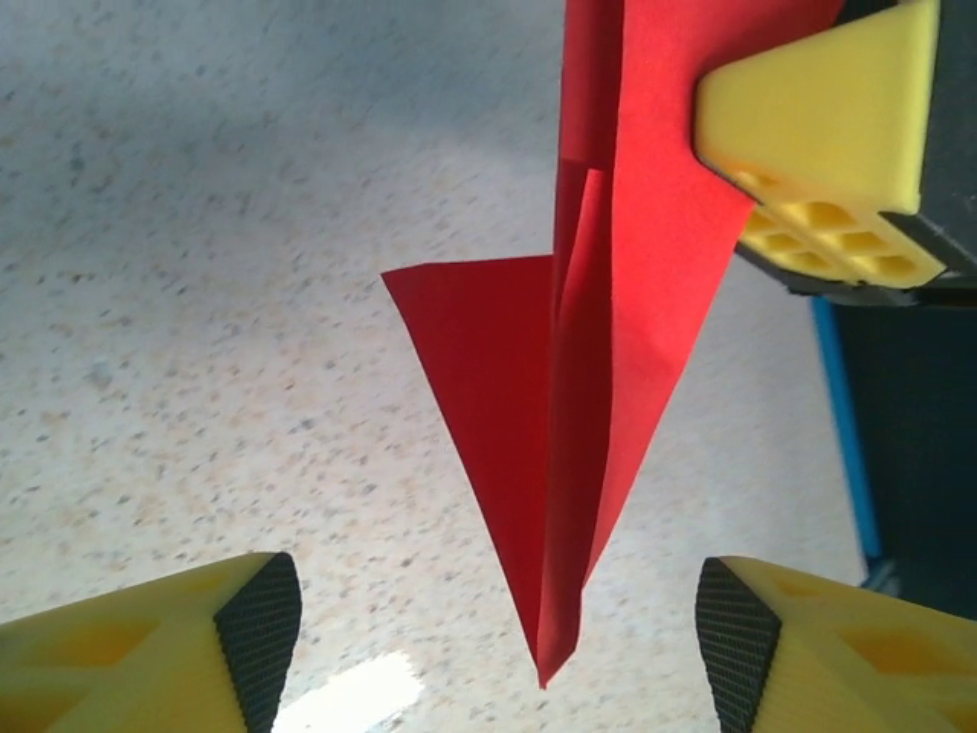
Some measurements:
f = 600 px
**Question:** Give the lateral move that would center the gripper on the red paper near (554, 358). Roughly is fine. Don't use digits.
**Answer:** right by ten millimetres

**Question:** From where this photo was taken, how far away is the red paper? Roughly is fine. Don't use digits.
**Answer:** one hundred eight millimetres

